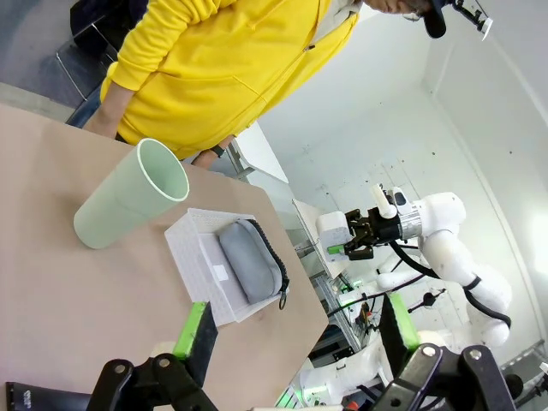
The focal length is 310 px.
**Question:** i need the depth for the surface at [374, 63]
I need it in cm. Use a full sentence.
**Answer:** The distance from the camera to the surface at [374, 63] is 250.3 cm.

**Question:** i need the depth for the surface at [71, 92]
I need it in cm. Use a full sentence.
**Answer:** The distance from the camera to the surface at [71, 92] is 151.8 cm.

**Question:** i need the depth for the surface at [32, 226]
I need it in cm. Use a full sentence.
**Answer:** The distance from the camera to the surface at [32, 226] is 30.5 cm.

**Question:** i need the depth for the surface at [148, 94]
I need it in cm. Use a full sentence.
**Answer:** The distance from the camera to the surface at [148, 94] is 61.3 cm.

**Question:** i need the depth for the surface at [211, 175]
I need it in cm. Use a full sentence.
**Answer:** The distance from the camera to the surface at [211, 175] is 86.5 cm.

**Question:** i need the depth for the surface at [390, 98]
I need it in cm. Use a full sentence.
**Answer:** The distance from the camera to the surface at [390, 98] is 317.3 cm.

